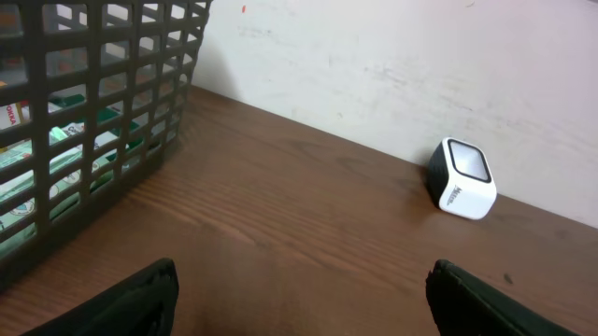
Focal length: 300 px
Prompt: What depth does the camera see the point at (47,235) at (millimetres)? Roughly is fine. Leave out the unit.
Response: 226

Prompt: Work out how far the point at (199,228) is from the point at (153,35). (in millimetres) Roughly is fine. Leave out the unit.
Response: 184

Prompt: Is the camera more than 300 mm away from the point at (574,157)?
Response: Yes.

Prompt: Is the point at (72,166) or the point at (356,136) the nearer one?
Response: point at (72,166)

